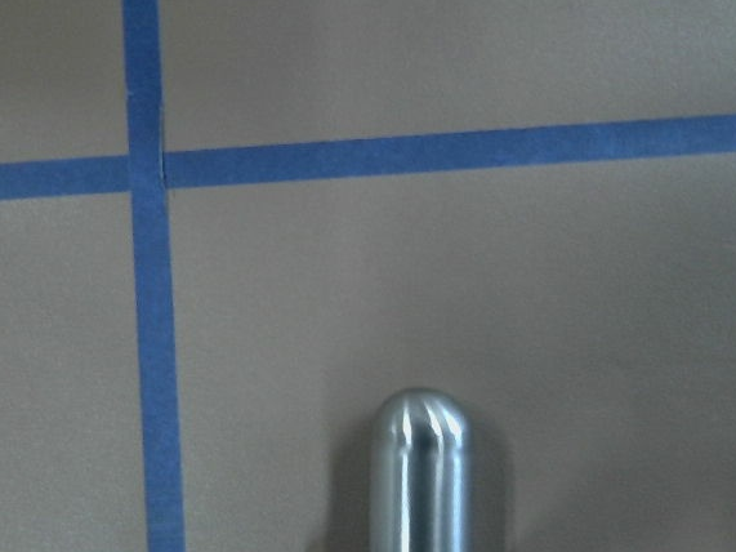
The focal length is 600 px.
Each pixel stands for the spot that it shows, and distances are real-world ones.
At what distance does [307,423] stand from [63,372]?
0.217ft

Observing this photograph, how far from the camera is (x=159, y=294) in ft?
0.516

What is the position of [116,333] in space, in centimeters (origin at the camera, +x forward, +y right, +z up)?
(15.7, -6.6, -1.5)

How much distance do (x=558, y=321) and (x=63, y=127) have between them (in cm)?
14.0

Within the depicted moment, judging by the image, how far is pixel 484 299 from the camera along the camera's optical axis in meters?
0.154

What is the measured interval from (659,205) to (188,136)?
12.3 centimetres

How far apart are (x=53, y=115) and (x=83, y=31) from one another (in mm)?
24

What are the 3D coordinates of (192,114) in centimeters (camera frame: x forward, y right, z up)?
(15.9, -4.6, 4.3)

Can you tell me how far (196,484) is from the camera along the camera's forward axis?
0.155 meters

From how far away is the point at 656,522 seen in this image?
0.495ft

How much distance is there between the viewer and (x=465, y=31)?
157 mm

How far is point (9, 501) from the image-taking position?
15.6 centimetres

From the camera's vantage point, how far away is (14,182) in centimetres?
16.0

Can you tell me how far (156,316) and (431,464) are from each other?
3.15 inches

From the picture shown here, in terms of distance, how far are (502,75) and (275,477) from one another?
0.392 ft

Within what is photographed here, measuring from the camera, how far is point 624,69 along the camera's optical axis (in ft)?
0.510

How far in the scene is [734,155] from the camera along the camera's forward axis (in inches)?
6.06

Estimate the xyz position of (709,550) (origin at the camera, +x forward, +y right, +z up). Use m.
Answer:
(0.150, 0.086, -0.069)
